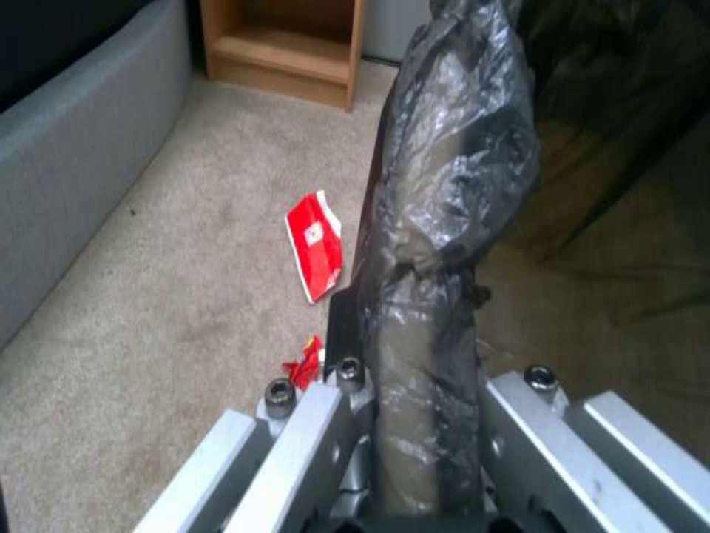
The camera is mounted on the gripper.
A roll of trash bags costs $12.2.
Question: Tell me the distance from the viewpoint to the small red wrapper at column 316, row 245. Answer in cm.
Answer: 60.9 cm

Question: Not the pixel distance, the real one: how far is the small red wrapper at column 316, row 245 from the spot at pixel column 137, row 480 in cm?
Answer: 34.6 cm

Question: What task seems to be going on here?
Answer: Picking up litter

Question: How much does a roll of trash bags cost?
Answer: $12.2

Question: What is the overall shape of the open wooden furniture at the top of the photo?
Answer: Boxy and rectangular

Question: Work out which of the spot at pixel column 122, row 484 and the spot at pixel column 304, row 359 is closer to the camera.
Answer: The spot at pixel column 122, row 484

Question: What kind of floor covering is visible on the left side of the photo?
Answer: The floor is covered with a light beige carpet.

